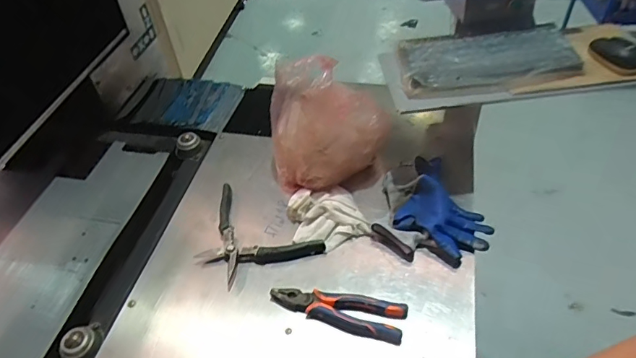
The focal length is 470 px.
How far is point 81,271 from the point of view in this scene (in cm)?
74.0

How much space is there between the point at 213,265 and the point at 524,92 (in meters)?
0.549

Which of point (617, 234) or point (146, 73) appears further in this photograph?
point (617, 234)

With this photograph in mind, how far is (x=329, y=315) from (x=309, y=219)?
6.87 inches

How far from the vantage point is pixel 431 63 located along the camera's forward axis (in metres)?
0.770

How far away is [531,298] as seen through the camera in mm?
1511

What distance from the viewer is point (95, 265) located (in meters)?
0.749

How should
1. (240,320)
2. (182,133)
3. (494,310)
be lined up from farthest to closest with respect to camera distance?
(494,310) > (182,133) > (240,320)

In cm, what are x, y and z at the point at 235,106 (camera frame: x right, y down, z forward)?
(-17.2, -15.2, 98.3)

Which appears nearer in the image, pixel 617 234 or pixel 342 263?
pixel 342 263

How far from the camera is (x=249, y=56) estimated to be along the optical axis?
2506 millimetres

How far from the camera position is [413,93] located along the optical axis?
2.446 feet

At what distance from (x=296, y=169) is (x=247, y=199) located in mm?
103

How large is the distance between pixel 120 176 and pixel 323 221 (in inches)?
15.99

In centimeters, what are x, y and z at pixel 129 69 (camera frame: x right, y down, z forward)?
(-41.3, -23.9, 102.7)

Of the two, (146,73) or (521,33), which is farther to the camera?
(146,73)

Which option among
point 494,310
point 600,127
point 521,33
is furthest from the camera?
point 600,127

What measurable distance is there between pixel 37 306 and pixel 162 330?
196 millimetres

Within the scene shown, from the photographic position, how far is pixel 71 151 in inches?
38.30

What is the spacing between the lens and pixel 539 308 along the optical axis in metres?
1.489

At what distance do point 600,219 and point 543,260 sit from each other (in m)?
0.259

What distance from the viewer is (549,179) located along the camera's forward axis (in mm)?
1792

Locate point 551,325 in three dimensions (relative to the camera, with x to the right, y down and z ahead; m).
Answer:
(0.725, 0.456, 1.456)
